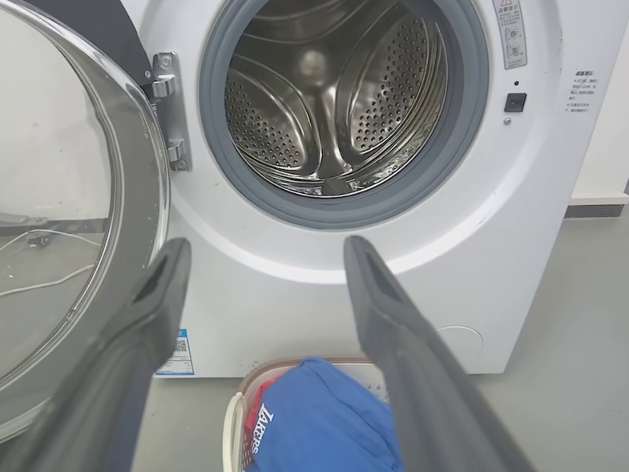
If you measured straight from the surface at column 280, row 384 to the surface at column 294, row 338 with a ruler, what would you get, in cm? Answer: 11.4 cm
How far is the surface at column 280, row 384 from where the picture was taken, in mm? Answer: 527 mm
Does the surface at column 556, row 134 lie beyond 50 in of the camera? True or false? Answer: False
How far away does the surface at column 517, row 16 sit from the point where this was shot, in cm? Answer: 44.1 cm
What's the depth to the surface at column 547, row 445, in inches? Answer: 25.0 in
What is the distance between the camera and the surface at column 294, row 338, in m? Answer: 0.635 m
